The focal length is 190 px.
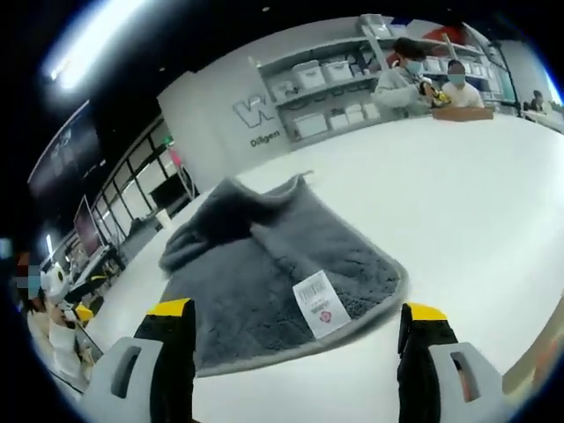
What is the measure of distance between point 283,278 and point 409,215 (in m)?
0.16

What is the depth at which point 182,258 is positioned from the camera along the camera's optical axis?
1.010 ft

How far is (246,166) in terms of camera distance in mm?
2764

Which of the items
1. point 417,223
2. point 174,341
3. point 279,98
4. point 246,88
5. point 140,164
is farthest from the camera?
point 140,164

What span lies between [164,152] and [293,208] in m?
3.98

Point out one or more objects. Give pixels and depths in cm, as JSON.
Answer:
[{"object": "white label", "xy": [321, 304], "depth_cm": 12.6}, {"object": "towel", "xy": [264, 273], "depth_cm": 19.7}]

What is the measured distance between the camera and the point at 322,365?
0.10 meters

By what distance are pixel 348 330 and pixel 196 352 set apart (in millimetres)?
146

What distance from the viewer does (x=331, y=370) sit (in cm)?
9.3

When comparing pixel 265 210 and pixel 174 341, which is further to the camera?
pixel 265 210

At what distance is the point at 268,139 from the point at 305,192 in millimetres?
2551

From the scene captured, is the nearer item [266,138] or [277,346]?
[277,346]

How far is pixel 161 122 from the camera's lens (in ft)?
8.50

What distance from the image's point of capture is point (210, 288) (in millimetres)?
210

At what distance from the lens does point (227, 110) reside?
2.33 meters

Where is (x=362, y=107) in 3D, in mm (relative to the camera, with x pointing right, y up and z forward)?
(921, 1499, 2017)

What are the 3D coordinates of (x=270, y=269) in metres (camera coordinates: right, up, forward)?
(-0.024, -0.055, 0.201)

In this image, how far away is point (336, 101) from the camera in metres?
2.29
